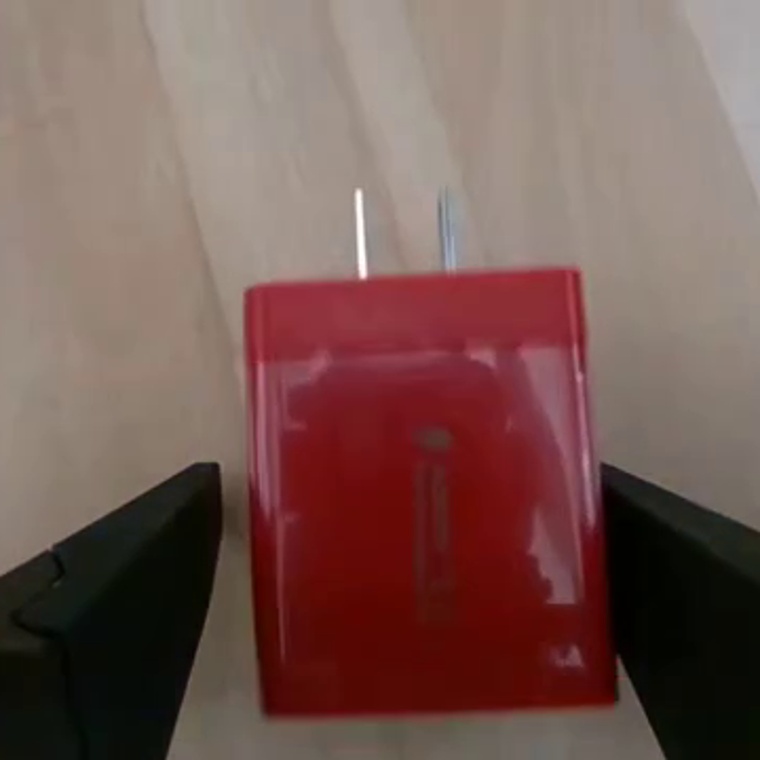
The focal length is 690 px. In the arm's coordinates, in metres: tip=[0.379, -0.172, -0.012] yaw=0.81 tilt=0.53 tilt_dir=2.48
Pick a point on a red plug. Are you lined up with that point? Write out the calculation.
Red plug: pixel (431, 562)
Spot straight below the gripper: (407, 492)
Error right in the image ≈ 0.003 m
Error up in the image ≈ -0.009 m
Image right, in the arm's axes = (cos(yaw), sin(yaw)) = (cos(0.81), sin(0.81)) = (0.689, 0.724)
Image up, in the arm's axes = (-sin(yaw), cos(yaw)) = (-0.724, 0.689)
Move = error right × image right + error up × image up = 0.003 × (0.689, 0.724) + (-0.009) × (-0.724, 0.689) = (0.009, -0.004) m
Goal = tip + move = (0.379, -0.172) + (0.009, -0.004) = (0.388, -0.176) m
Length of the move = √(0.009² + (-0.004)²) = 0.010 m
Lined up (within 0.02 m)? 0.010 < 0.02, so yes
